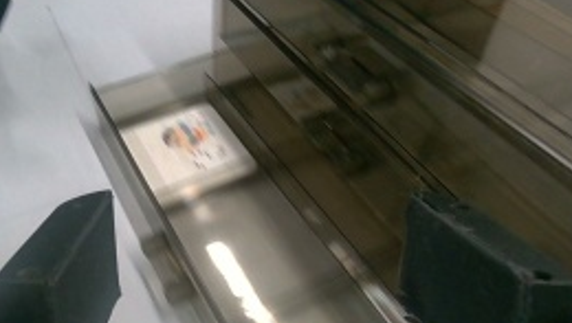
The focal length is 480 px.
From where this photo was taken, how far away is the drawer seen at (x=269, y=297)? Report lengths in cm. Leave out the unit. 19.9
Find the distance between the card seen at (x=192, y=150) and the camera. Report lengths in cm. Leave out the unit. 25.0
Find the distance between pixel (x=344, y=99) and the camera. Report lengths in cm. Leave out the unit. 18.2
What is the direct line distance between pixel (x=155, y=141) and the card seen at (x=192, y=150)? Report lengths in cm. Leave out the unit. 2.1
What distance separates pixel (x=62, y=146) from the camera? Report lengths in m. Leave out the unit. 0.250
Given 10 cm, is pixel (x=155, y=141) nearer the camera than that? No
